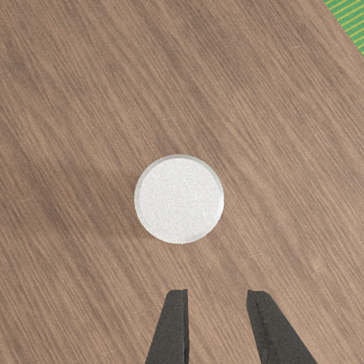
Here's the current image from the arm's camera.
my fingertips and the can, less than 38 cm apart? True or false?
True
